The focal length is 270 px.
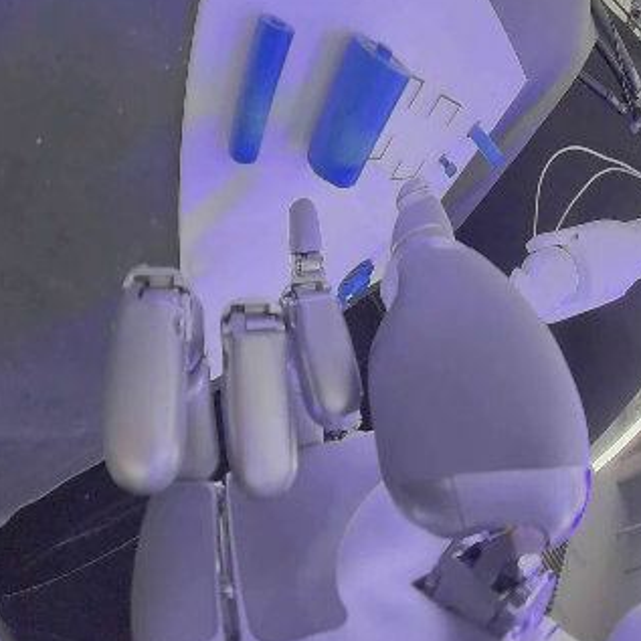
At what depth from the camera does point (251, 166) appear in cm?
13.0

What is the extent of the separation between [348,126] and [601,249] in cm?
42.3

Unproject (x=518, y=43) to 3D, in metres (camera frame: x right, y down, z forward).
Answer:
(0.186, -0.214, 0.158)

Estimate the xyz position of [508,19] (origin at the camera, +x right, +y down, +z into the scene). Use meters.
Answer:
(0.146, -0.194, 0.126)

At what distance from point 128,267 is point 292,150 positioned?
105mm

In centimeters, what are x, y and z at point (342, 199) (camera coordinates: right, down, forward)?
(1.7, -7.7, 20.7)

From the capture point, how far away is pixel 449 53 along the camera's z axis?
13.4 cm

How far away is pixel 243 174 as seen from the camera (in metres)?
0.131

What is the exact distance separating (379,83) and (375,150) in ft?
0.226

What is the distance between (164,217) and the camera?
0.412 feet

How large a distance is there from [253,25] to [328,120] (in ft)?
0.167

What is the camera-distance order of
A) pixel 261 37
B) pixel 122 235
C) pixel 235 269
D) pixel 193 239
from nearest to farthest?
pixel 261 37
pixel 122 235
pixel 193 239
pixel 235 269

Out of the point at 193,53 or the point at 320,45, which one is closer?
the point at 193,53

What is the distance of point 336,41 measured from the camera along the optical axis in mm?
96

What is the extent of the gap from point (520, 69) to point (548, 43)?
6.8cm

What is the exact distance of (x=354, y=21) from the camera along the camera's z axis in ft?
0.298

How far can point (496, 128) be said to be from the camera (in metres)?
0.301

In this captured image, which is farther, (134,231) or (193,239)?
(193,239)

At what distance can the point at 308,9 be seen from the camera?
78 mm

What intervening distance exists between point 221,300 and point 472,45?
0.822ft

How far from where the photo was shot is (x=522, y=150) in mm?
546

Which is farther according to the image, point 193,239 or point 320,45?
point 193,239

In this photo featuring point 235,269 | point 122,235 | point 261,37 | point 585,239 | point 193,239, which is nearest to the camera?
point 261,37
